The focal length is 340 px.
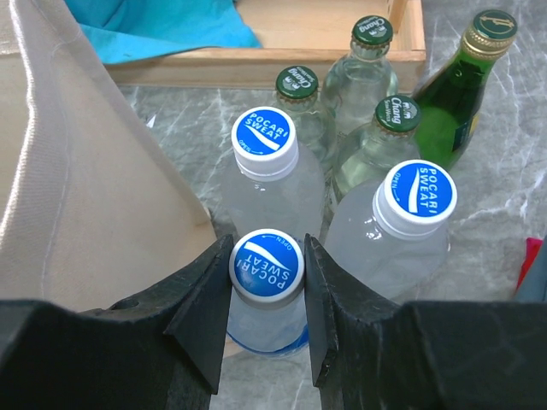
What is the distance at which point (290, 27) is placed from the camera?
0.46 meters

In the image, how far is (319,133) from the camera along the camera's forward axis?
0.24 metres

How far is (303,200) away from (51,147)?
0.12m

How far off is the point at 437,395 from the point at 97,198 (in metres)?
0.15

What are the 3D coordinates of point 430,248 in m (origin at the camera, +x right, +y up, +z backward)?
(0.073, -0.022, -0.162)

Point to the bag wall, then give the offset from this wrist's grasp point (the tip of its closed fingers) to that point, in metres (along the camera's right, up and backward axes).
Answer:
[77,196], offset (-0.072, 0.021, 0.022)

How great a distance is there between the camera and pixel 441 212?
5.19 inches

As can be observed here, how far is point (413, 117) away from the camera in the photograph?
0.642 feet

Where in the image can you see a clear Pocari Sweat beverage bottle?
(266, 266)

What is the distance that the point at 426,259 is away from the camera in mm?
170

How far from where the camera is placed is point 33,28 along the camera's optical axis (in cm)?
12.5

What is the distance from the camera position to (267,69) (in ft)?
1.29

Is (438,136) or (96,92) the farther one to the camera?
(438,136)

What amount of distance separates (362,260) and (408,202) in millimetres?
55

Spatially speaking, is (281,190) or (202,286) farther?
(281,190)

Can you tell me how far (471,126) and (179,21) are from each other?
0.40 meters

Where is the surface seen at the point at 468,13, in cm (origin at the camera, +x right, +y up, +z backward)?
(25.8, 26.0, -45.5)

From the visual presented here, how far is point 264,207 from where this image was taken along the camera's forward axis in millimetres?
180
